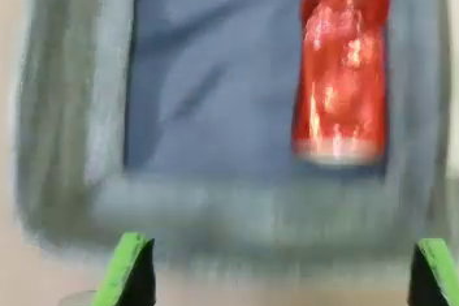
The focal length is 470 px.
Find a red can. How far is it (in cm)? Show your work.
Position in the image: (341, 100)
Opposite edges: (302, 48), (385, 53)
Size in pixels = √((385 - 302)² + (53 - 48)²) = 83 px
Physical size ≈ 4.4 cm
Depth = focal length × physical size / size in pixels = 470 × 4.4 / 83 = 24.9 cm
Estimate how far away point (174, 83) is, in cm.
29.1
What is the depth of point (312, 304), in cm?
28.0
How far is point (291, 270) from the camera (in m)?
0.20
